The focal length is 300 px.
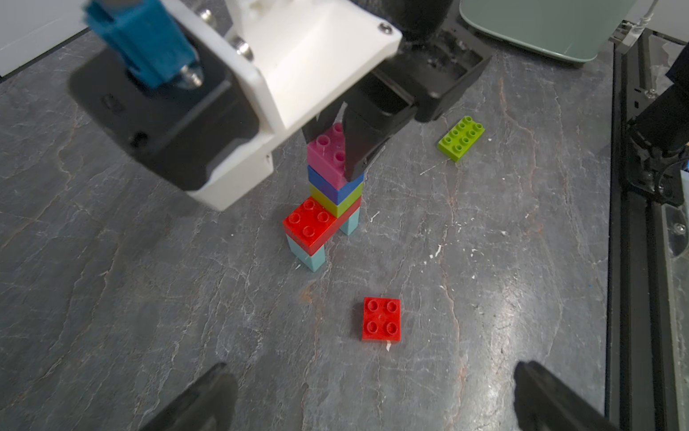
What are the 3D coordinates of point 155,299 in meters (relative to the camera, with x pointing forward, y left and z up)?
(0.277, 0.160, -0.067)

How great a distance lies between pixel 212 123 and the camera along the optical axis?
3.43 inches

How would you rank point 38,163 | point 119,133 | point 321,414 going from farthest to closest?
point 38,163, point 321,414, point 119,133

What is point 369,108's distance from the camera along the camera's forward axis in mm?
131

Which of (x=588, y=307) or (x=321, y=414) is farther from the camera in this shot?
(x=588, y=307)

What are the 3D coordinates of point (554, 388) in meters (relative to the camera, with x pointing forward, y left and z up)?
(0.073, -0.054, -0.042)

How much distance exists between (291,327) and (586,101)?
50.2 cm

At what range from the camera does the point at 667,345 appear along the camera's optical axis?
0.257m

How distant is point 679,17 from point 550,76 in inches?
12.09

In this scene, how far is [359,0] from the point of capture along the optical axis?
109mm

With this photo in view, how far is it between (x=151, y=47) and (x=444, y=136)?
0.331 m

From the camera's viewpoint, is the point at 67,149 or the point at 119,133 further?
the point at 67,149

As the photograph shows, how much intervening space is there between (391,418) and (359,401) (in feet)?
0.091

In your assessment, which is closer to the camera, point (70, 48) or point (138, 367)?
point (138, 367)

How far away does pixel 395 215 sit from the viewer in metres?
0.317

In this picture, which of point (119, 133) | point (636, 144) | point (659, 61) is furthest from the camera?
point (659, 61)

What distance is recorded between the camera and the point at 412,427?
23.5cm

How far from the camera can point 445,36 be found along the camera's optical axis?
0.134m

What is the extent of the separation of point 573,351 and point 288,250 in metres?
0.280

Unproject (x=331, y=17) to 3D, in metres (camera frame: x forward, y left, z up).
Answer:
(0.108, 0.004, 0.068)

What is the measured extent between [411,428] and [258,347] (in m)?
0.136

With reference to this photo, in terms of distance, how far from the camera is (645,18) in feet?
1.335

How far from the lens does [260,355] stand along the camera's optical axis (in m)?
0.258
